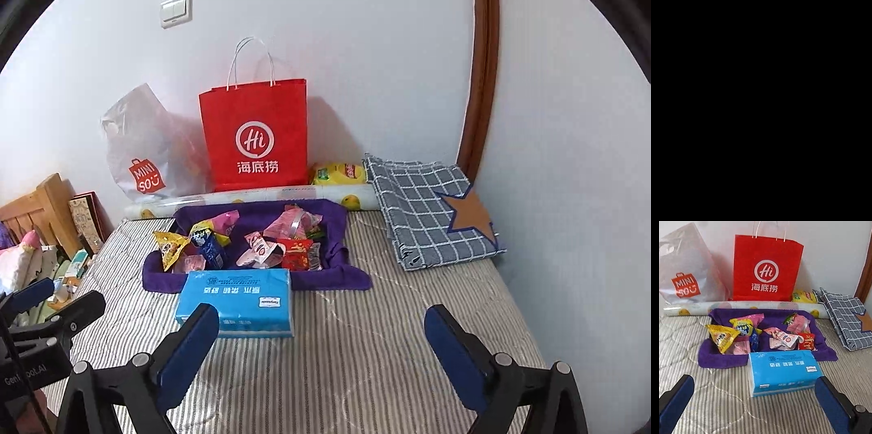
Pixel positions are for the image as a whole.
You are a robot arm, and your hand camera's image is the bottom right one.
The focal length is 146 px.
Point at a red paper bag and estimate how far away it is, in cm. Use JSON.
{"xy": [767, 269], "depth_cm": 46.8}
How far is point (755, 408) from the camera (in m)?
0.280
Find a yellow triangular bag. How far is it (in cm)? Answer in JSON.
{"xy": [722, 337], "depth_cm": 35.3}
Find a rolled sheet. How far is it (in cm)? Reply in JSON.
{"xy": [695, 310], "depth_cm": 47.5}
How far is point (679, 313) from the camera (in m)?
0.468
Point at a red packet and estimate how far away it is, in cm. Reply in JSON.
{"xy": [807, 341], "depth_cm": 37.7}
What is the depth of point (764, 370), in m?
0.287
